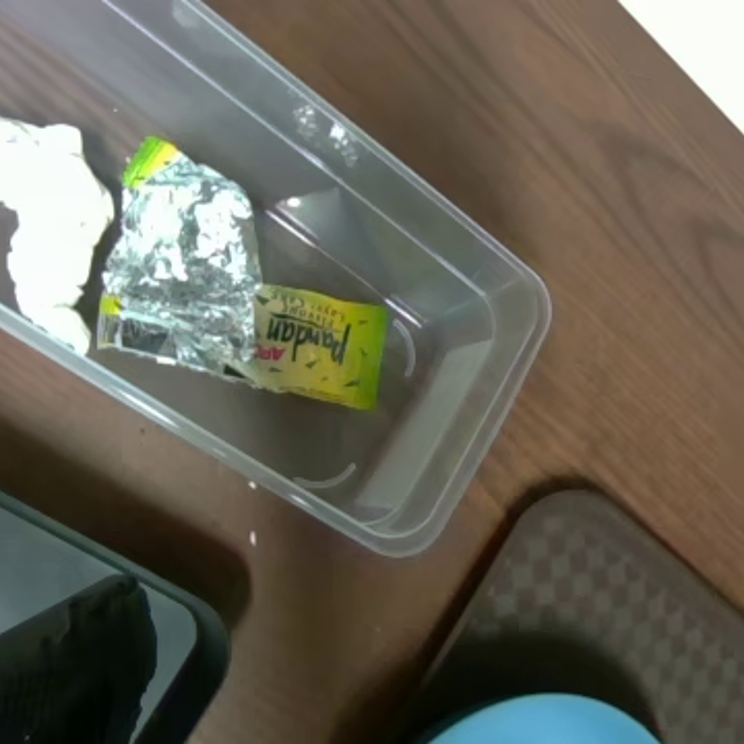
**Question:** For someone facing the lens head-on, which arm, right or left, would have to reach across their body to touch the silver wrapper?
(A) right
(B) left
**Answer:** B

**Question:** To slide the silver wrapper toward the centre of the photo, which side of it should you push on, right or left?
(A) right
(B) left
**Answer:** B

